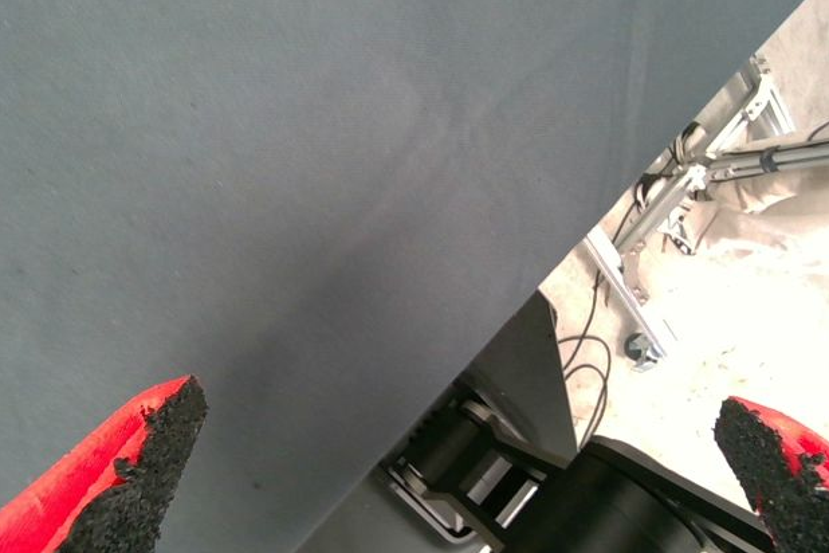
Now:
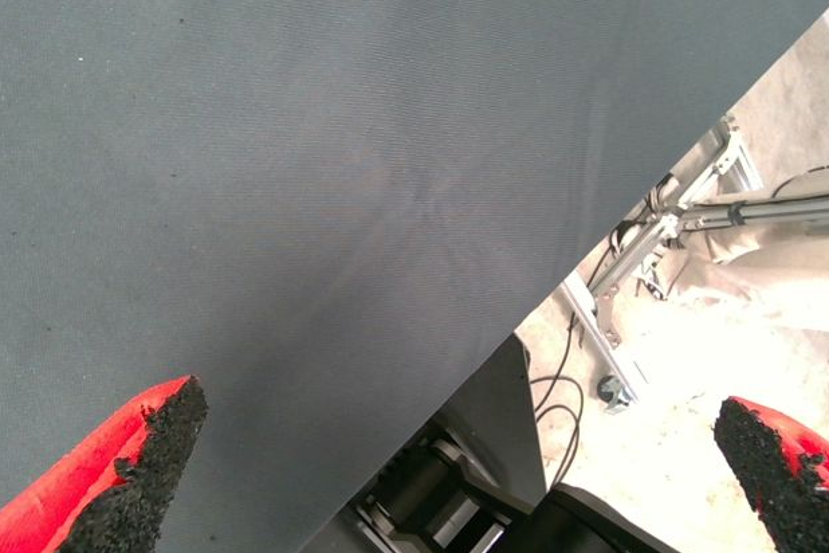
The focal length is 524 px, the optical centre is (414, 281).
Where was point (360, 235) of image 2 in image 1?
[392, 167]
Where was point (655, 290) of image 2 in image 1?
[682, 245]
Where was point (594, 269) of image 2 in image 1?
[619, 225]
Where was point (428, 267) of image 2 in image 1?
[465, 200]
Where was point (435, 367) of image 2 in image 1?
[476, 306]
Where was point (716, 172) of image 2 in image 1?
[746, 118]
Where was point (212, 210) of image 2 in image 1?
[236, 142]
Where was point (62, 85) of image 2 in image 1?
[68, 7]
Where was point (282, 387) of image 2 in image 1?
[318, 329]
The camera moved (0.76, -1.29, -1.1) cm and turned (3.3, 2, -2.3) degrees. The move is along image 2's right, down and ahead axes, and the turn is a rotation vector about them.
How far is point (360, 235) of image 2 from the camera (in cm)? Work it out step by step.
Same point in image 1: (392, 167)
Lens distortion: small
Without the rotation = (392, 167) rotated by (-3.3, -2, 2.3) degrees = (378, 197)
Parallax in y = 197 − 235 = -38 px
Pixels from centre = 197 − 281 = -84 px
Depth = (focal length × move down − pixels from centre × move ahead) ÷ parallax = (524 × (-1.29) − (-84) × (-1.1)) ÷ (-38) = (-675.96 − 92.4) ÷ (-38) = -768.36 ÷ (-38) = 20.2 cm
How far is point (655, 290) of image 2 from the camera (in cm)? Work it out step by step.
Same point in image 1: (682, 245)
Lens distortion: small
Without the rotation = (682, 245) rotated by (-3.3, -2, 2.3) degrees = (659, 286)
Parallax in x = 659 − 655 = 4 px, too small to triangulate
Estimated depth ≈ 130.1 cm
